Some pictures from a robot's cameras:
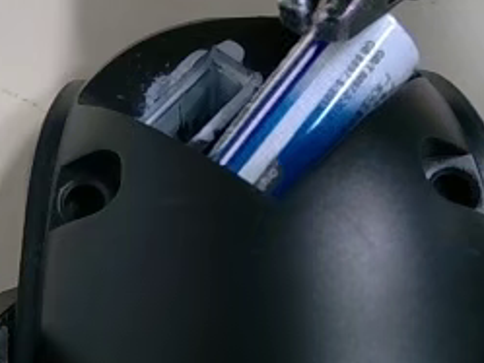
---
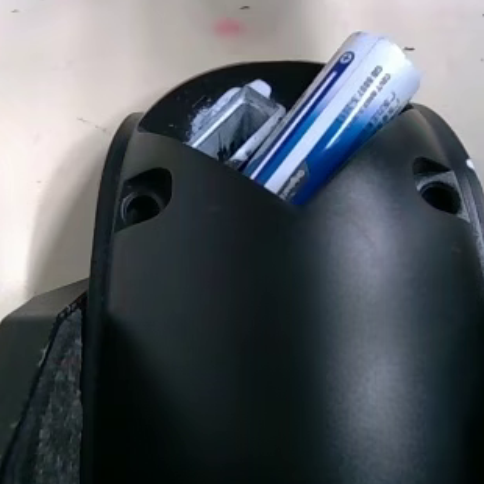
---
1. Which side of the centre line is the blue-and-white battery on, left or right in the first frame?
right
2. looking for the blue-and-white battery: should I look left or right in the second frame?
right
